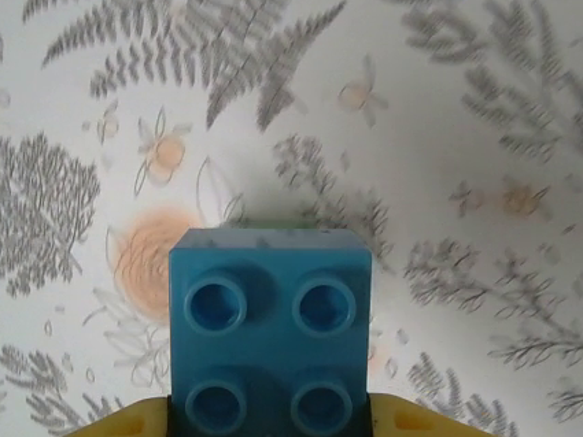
[request] Can you tell how far the spot at pixel column 80, row 229 is from the camera?
[reply] approx. 199 mm
[request] Can you tell how far the blue studded plastic brick near column 272, row 360 is from the camera?
[reply] approx. 85 mm
[request] Can you tell how far the spot at pixel column 497, row 359 is from the camera?
[reply] approx. 184 mm
[request] Can you tell how far the spot at pixel column 272, row 62 is from the camera?
[reply] approx. 183 mm
[request] Can you tell how far the spot at pixel column 135, row 214 is from the camera?
[reply] approx. 195 mm
[request] Can you tell how far the spot at pixel column 498, row 182 is from the camera?
[reply] approx. 178 mm
